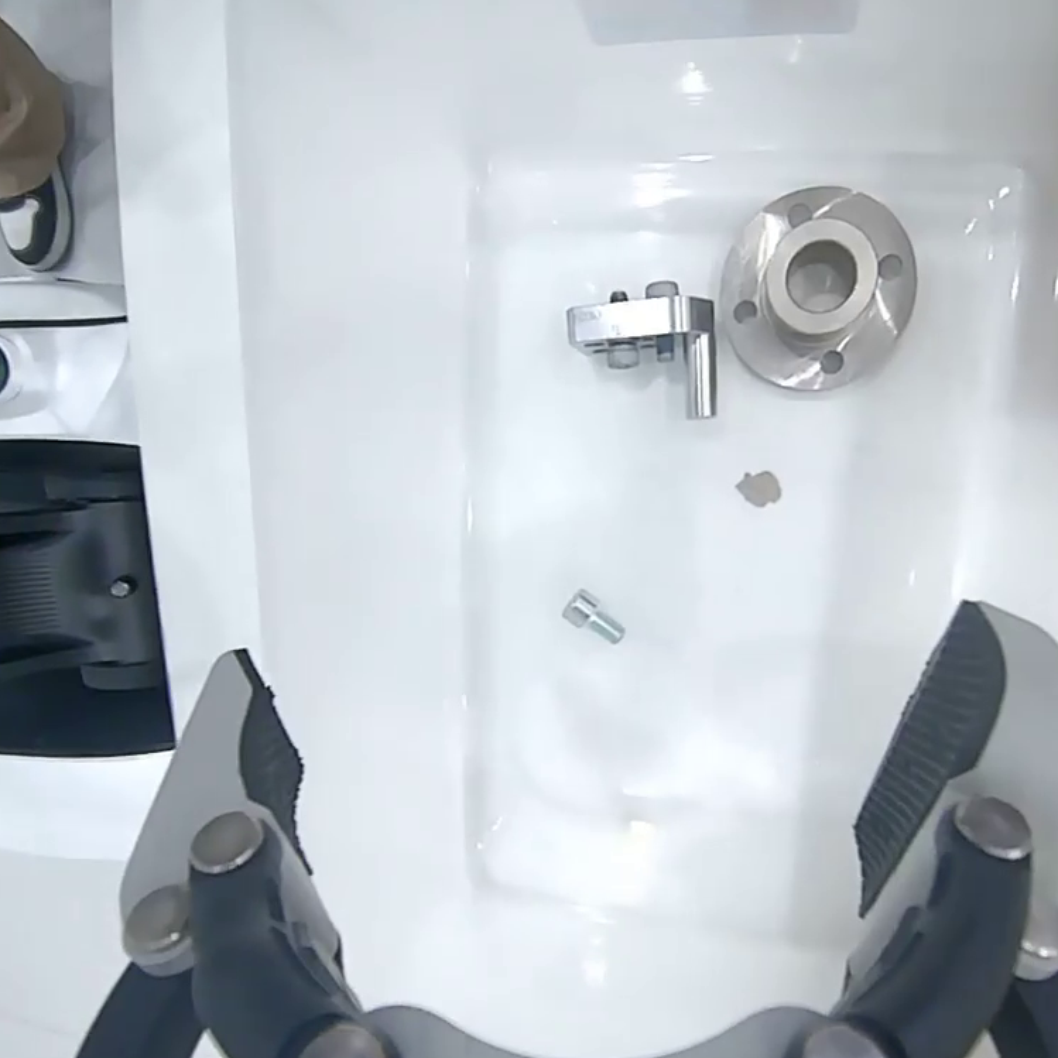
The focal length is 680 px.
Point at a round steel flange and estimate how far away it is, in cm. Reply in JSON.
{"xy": [818, 284], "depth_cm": 20.1}
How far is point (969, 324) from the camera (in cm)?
20.2
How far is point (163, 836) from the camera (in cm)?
8.1
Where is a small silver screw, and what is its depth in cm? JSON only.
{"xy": [585, 610], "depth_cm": 24.2}
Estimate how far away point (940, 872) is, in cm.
7.1
